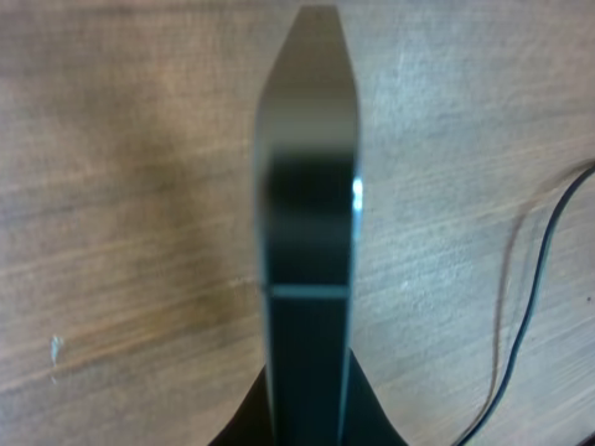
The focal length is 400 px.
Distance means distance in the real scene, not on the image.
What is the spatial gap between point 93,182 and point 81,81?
0.090 ft

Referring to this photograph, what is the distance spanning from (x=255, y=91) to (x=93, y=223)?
0.206 feet

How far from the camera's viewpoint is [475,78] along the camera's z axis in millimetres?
162

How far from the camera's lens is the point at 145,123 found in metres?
0.12

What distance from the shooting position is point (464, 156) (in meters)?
0.18

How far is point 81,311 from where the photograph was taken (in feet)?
0.42

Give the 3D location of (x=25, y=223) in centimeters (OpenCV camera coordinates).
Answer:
(-7.5, 0.0, 11.3)

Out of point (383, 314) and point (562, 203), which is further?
point (562, 203)

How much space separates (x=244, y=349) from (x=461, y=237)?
118 millimetres

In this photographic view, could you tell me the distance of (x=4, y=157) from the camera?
105 mm

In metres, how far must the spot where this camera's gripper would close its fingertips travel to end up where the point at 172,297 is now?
0.07

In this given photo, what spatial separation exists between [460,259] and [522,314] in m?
0.09

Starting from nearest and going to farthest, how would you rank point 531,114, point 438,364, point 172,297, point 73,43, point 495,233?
point 73,43 < point 172,297 < point 531,114 < point 495,233 < point 438,364

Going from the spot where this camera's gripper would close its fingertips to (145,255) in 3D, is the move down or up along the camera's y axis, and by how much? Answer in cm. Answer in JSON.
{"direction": "up", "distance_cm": 2.3}

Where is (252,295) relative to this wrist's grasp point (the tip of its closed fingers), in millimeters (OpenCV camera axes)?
(-20, -6, 60)

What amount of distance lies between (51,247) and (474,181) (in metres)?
0.17

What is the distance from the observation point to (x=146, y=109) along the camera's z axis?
0.377 feet

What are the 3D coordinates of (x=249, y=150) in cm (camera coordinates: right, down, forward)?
(-1.5, -2.4, 13.2)

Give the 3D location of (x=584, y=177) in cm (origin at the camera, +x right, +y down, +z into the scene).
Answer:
(16.5, -2.6, 22.2)

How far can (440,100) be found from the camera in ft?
0.52

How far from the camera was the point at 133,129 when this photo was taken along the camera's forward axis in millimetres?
115

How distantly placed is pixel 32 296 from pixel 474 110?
17.6 cm

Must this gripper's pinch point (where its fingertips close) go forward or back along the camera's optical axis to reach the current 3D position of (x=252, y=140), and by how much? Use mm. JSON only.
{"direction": "forward", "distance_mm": 36}

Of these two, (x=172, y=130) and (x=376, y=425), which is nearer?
(x=376, y=425)

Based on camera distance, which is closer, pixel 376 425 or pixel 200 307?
pixel 376 425

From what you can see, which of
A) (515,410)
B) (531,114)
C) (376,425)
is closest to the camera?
(376,425)

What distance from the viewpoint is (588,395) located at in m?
0.38
